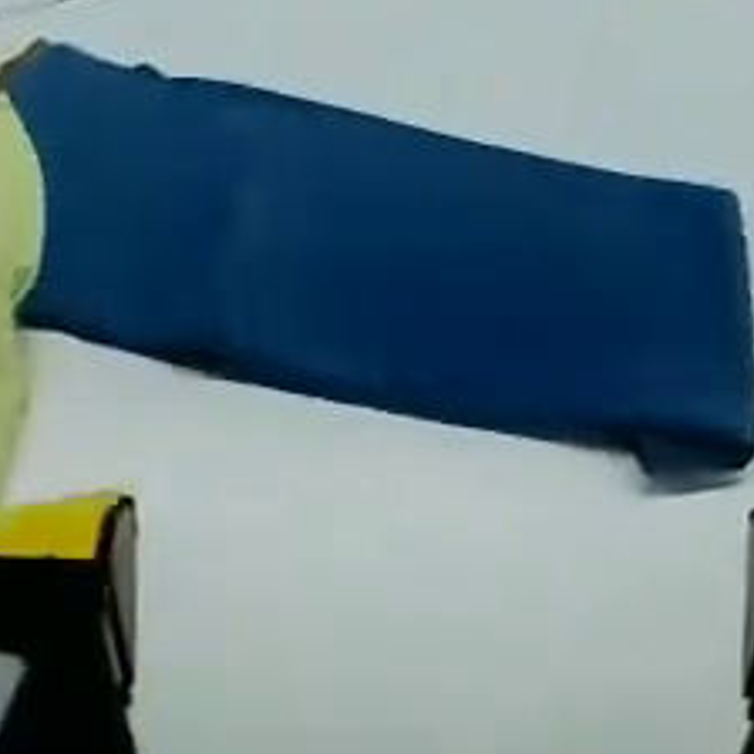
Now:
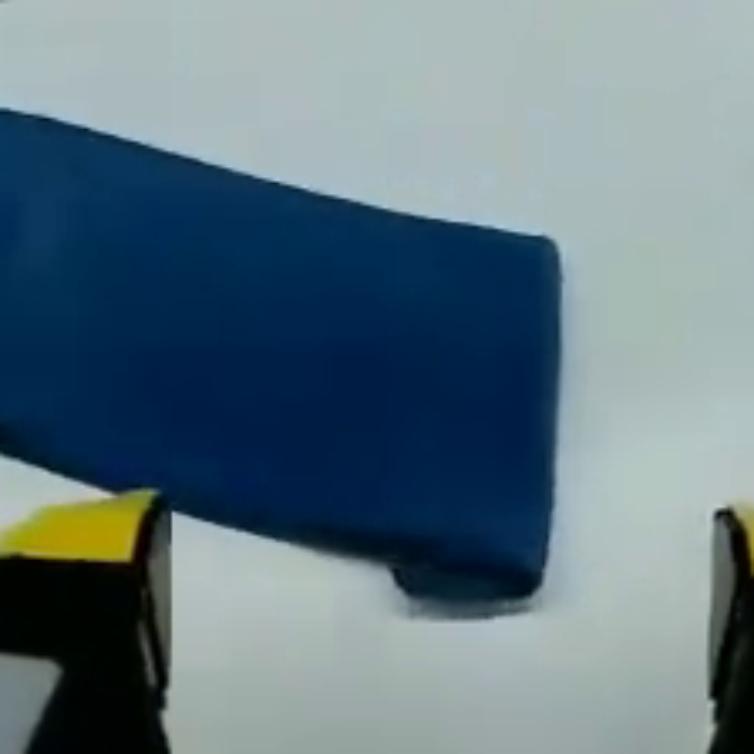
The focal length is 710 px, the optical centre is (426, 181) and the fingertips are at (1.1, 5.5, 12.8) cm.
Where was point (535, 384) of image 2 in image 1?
[728, 304]
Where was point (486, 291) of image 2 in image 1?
[674, 231]
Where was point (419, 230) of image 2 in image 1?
[606, 180]
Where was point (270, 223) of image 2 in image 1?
[470, 173]
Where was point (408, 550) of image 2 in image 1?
[641, 433]
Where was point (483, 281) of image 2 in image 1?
[670, 222]
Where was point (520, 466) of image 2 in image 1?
[724, 365]
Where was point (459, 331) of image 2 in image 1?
[658, 261]
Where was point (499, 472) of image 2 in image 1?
[709, 370]
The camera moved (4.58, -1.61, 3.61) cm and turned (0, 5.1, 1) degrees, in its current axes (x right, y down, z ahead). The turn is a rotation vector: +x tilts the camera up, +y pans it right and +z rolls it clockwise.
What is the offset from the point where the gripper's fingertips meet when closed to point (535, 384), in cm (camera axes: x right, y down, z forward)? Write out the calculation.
Match in image 1: (728, 304)
Lens distortion: too large to triangulate
Depth ≈ 17.5 cm
Right of the camera ≈ 2.8 cm
Down from the camera ≈ 5.2 cm
From the fingertips = (right, down, depth) − fingertips = (2.8, 5.2, 17.5) − (1.1, 5.5, 12.8) = (1.7, -0.3, 4.7) cm
Would closing now pinch that exact spot? no
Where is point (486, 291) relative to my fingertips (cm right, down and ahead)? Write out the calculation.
Match in image 1: (674, 231)
Lens distortion: too large to triangulate
Depth ≈ 19.9 cm
Right of the camera = (x − centre x) × depth / focal length = (486 − 426) × 19.9 / 710 = 1.7 cm
Down from the camera = (y − centre y) × depth / focal length = (291 − 181) × 19.9 / 710 = 3.1 cm
From the fingertips = (right, down, depth) − fingertips = (1.7, 3.1, 19.9) − (1.1, 5.5, 12.8) = (0.6, -2.4, 7.1) cm
Would closing now pinch that exact spot? no
